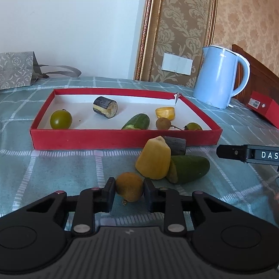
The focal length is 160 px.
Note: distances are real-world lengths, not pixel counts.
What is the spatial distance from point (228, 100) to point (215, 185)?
0.492 metres

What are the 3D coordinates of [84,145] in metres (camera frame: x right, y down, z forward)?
(-0.073, 0.008, 0.204)

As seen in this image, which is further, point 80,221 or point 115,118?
point 115,118

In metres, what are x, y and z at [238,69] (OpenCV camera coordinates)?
(0.631, -0.442, 0.805)

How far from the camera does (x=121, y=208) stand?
14.6cm

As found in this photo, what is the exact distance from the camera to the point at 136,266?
40mm

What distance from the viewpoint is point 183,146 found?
206 mm

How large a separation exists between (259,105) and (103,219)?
0.827m

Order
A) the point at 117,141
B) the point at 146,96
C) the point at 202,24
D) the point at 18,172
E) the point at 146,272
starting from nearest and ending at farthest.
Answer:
the point at 146,272 → the point at 18,172 → the point at 117,141 → the point at 146,96 → the point at 202,24

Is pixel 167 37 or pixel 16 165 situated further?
pixel 167 37

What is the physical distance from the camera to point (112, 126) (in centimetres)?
27.5

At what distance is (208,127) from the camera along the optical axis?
30.9 cm

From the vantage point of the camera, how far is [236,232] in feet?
0.164

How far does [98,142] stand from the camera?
0.208 meters

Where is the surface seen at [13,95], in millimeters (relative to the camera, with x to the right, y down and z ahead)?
(-362, -131, 344)

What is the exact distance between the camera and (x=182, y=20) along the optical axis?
24.39 inches

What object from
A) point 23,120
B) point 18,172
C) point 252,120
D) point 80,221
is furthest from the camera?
point 252,120

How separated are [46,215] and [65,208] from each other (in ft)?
0.081

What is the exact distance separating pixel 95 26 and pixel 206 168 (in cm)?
77.1

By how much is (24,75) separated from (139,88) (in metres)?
0.399

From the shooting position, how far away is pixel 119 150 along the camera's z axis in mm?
226

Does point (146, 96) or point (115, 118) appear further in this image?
point (146, 96)

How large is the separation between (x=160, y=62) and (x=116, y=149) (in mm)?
644
